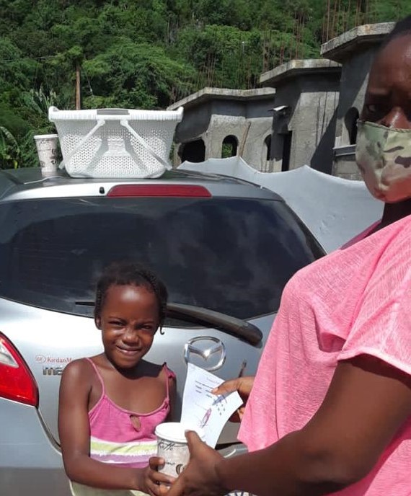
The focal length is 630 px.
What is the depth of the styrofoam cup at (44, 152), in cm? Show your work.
Opposite edges: (45, 134), (48, 176)
Real span ≈ 26.1 cm
Span in pixels = √((48 − 45)² + (176 − 134)²) = 42 px
Depth = focal length × real span / span in pixels = 630 × 26.1 / 42 = 391.5 cm
